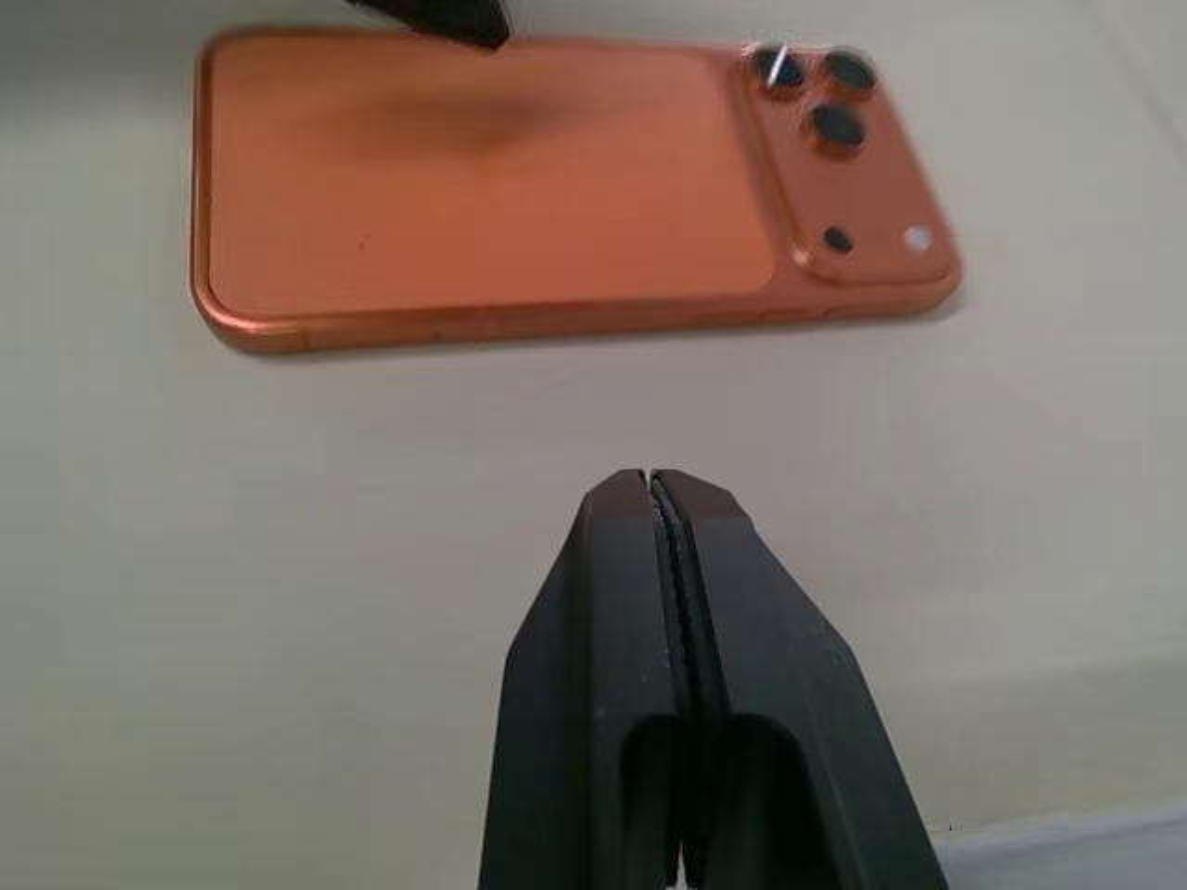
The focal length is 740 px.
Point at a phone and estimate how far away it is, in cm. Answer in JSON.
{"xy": [805, 208], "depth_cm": 18.6}
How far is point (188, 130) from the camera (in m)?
0.17
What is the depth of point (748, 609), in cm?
6.6
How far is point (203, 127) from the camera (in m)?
0.16
